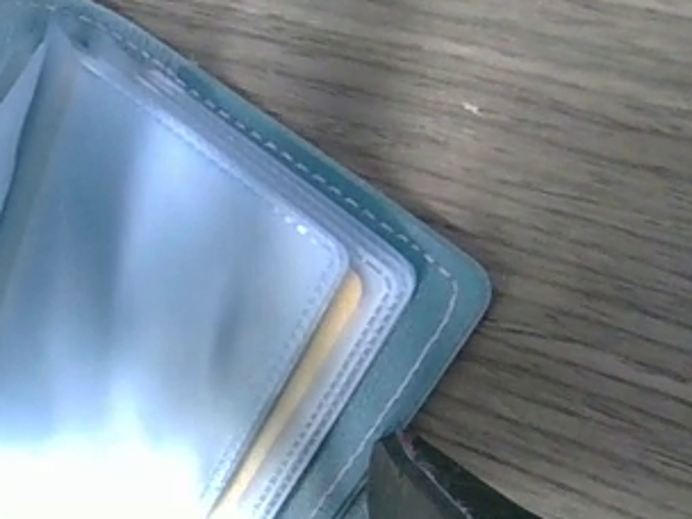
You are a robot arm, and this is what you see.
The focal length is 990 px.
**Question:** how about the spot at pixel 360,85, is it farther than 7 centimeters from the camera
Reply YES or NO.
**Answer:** YES

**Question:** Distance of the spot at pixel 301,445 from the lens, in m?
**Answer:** That's 0.150 meters.

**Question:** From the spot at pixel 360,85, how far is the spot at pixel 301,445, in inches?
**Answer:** Roughly 2.1 inches in a straight line.

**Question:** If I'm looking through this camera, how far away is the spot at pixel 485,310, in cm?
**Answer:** 14.3 centimeters, roughly.

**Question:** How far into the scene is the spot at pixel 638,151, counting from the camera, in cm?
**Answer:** It's about 13.0 centimeters away.

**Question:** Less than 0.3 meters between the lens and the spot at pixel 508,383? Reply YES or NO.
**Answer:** YES

